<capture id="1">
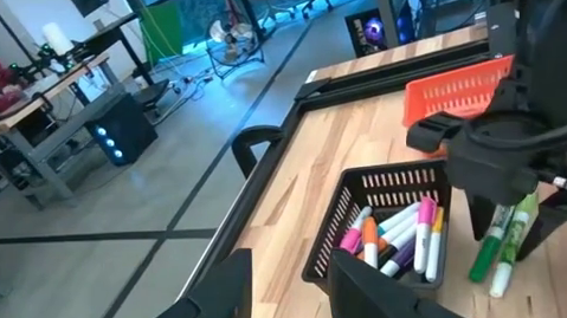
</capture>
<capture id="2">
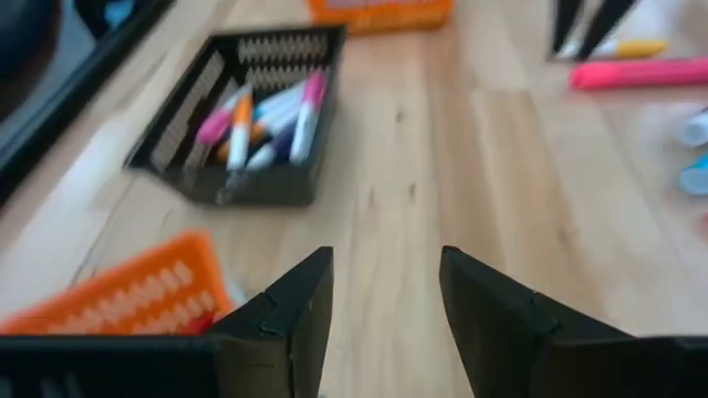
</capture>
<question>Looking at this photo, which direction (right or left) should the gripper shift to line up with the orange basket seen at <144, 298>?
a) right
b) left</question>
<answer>b</answer>
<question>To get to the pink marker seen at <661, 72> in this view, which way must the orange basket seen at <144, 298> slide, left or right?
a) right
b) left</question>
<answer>a</answer>
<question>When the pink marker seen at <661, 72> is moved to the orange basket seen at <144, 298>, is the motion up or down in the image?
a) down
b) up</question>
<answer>a</answer>
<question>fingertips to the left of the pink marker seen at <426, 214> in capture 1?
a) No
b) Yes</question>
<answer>b</answer>
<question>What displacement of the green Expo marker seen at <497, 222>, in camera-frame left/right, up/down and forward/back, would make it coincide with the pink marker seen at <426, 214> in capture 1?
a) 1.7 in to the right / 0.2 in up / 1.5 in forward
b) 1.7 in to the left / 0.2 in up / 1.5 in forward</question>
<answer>b</answer>
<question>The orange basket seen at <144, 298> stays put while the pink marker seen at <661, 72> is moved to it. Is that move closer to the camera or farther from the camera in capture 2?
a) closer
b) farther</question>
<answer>a</answer>
